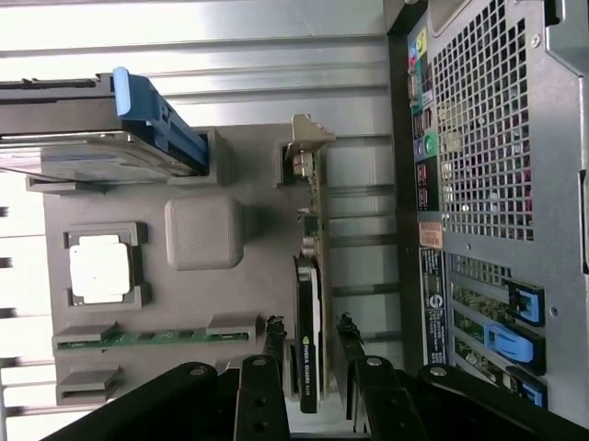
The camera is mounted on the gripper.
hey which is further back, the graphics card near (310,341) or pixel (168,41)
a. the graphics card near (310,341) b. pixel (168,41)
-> b
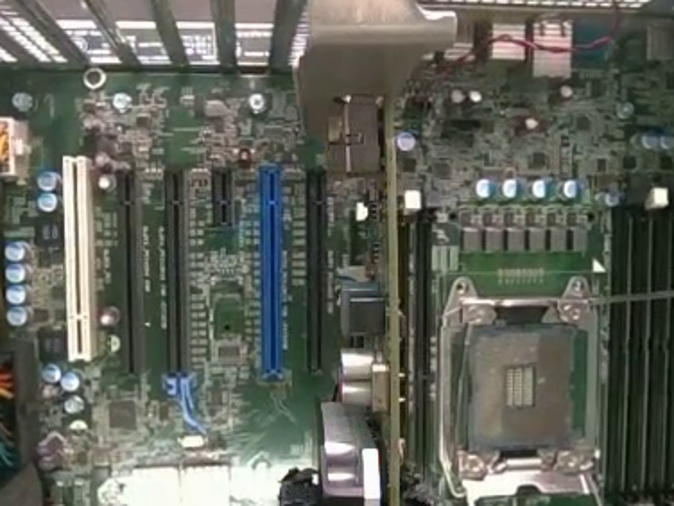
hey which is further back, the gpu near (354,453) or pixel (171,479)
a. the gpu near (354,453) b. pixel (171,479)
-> b
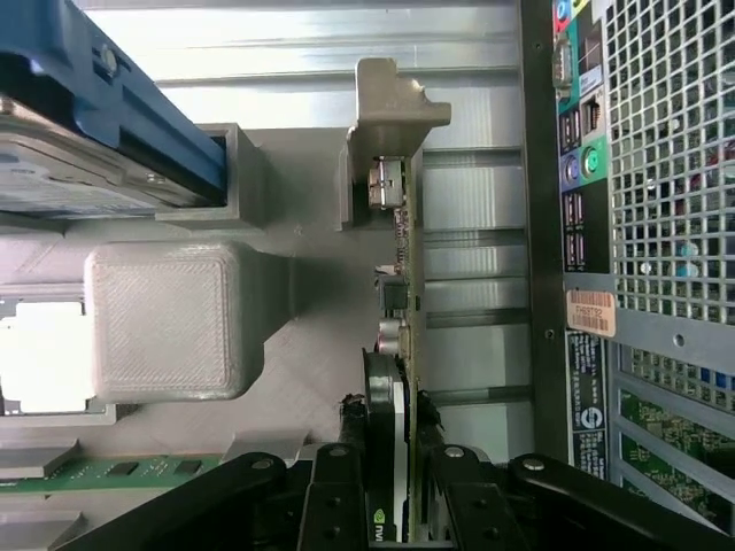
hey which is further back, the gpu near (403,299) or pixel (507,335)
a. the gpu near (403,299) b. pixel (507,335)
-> b
